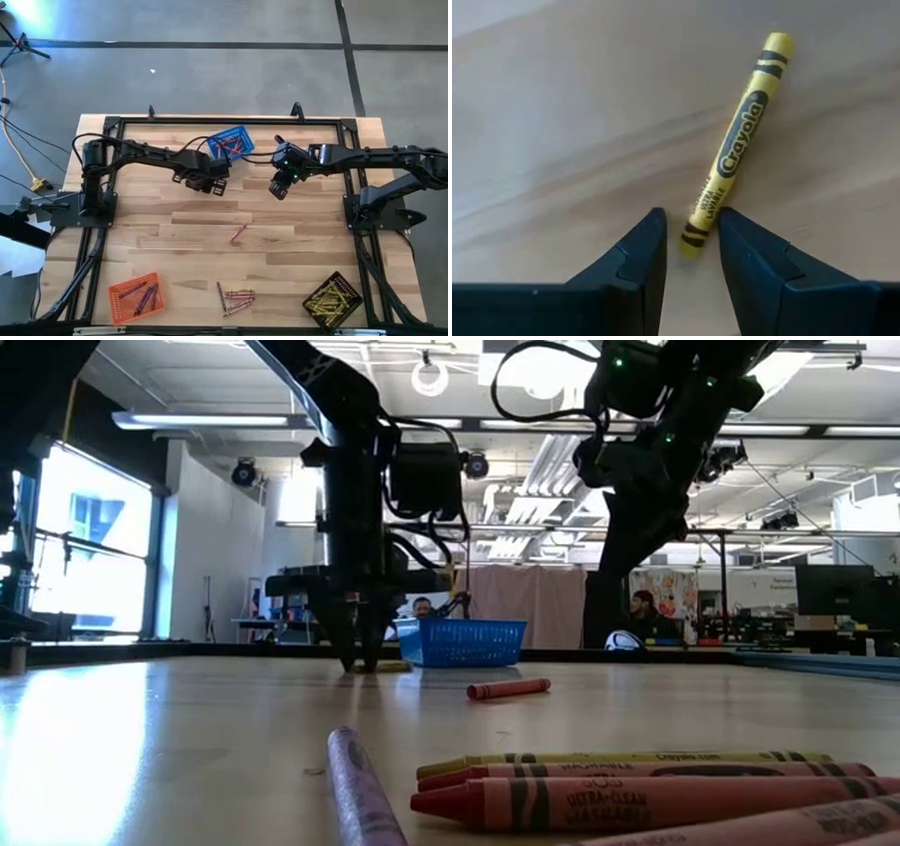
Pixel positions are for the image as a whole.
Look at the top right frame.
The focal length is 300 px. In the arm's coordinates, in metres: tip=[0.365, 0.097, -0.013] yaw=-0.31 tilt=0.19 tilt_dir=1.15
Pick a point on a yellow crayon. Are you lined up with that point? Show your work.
Yellow crayon: pixel (736, 144)
Spot straight below the gripper: (695, 222)
Gap right in the image ≈ 0.012 m
Gap up in the image ≈ 0.029 m
Image right, in the arm's axes = (cos(yaw), sin(yaw)) = (cos(-0.31), sin(-0.31)) = (0.952, -0.305)
Image up, in the arm's axes = (-sin(yaw), cos(yaw)) = (0.305, 0.952)
Move = gap right × image right + gap up × image up = 0.012 × (0.952, -0.305) + 0.029 × (0.305, 0.952) = (0.020, 0.024) m
New position = tip + move = (0.365, 0.097) + (0.020, 0.024) = (0.385, 0.121) m
Length of the move = √(0.020² + 0.024²) = 0.031 m
Lined up (within 0.02 m)? 0.031 ≥ 0.02, so no
